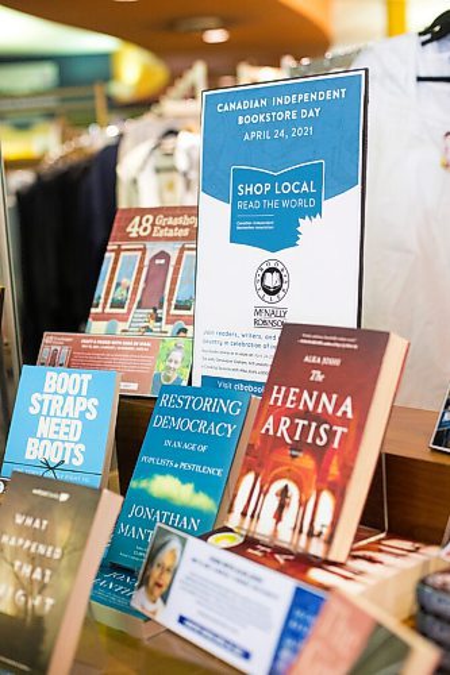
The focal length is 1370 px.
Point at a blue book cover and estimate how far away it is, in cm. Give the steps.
Position in the image: (181, 467)
Opposite edges: (125, 566), (226, 390)
Size in the image = √((226 − 125)² + (566 − 390)²) = 203 px
Real size ≈ 19.5 cm
Distance from the camera = focal length × real size / size in the image = 1370 × 19.5 / 203 = 131.6 cm
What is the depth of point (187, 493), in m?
1.307
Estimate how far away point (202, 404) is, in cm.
133.2
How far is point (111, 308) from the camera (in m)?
1.577
